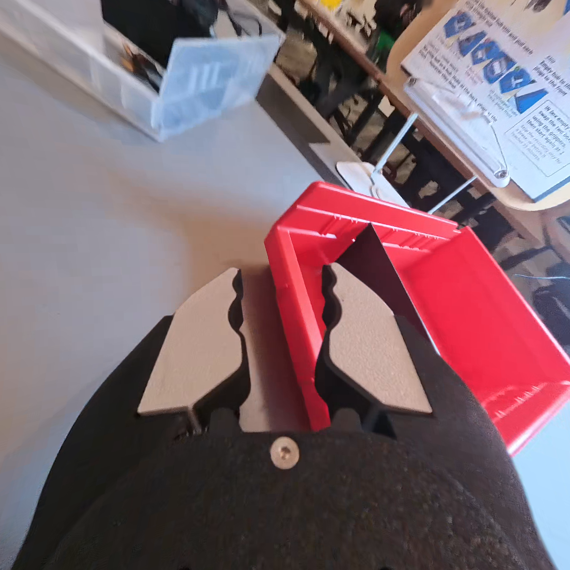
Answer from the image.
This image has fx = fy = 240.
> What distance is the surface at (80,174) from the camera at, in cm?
21.5
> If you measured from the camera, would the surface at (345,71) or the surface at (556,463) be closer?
surface at (556,463)
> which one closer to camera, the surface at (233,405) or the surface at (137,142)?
surface at (233,405)
